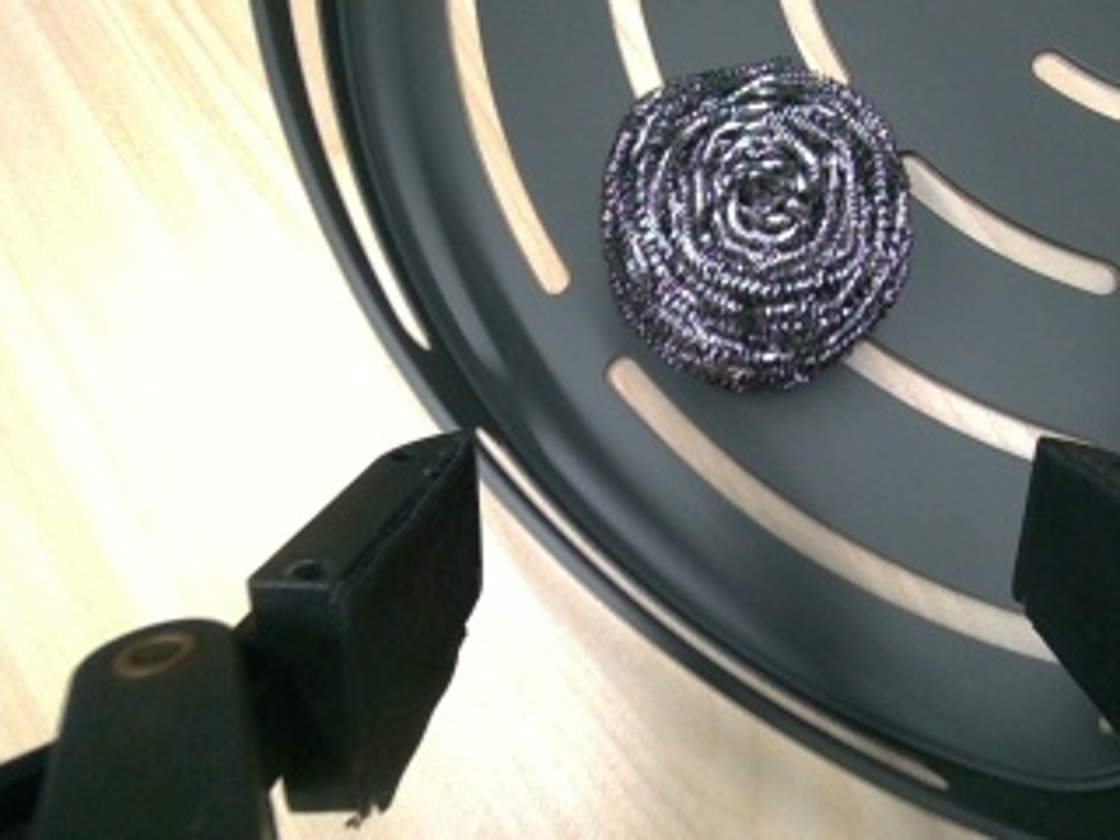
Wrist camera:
* **the round steel-wool scourer at [754, 180] physical width:** 6cm
* **camera-to-round steel-wool scourer at [754, 180] distance:** 14cm
